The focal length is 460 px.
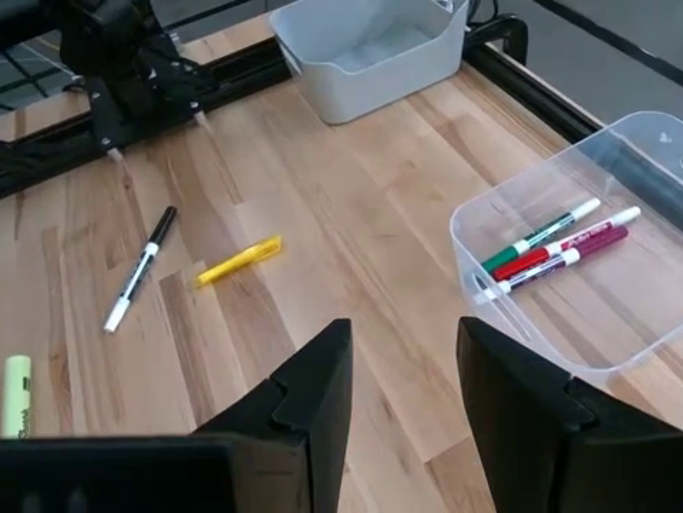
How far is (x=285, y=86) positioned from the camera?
581 millimetres

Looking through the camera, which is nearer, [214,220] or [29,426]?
[29,426]

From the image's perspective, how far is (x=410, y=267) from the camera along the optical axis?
15.28 inches

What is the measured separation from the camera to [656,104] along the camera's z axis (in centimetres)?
165.2

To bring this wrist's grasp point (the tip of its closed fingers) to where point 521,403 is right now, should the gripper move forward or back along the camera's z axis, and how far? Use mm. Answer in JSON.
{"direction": "back", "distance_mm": 40}

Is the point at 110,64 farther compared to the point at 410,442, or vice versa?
the point at 110,64

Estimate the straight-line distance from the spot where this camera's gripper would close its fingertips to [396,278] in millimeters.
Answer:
278

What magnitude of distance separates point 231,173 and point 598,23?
86.84 inches

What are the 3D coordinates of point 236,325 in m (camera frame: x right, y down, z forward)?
(-0.086, 0.057, 0.388)

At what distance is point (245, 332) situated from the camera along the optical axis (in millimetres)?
382

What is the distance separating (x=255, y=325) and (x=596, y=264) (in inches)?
11.02

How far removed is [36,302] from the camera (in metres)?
0.445

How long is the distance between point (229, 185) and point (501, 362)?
447 mm

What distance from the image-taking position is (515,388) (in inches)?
2.79

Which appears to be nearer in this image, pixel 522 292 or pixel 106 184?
pixel 522 292

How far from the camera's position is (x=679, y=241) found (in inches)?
13.78

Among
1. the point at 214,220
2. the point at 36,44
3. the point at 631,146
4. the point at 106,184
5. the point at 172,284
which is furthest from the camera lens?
the point at 36,44

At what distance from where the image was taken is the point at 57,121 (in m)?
0.623

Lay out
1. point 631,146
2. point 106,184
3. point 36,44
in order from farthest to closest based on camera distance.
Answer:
point 36,44, point 106,184, point 631,146

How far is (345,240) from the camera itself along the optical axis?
419mm

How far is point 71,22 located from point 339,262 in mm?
353

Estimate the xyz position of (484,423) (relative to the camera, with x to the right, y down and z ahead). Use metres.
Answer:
(0.027, 0.031, 0.085)

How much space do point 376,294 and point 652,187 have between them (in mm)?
247

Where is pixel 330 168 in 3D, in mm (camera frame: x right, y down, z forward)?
(-10, -90, 477)

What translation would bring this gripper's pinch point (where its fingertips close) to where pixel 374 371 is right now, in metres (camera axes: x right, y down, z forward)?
(0.008, 0.066, 0.233)

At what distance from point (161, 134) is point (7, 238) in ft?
0.648

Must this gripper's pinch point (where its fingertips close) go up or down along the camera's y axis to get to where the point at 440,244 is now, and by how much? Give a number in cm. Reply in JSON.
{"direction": "up", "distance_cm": 2.9}
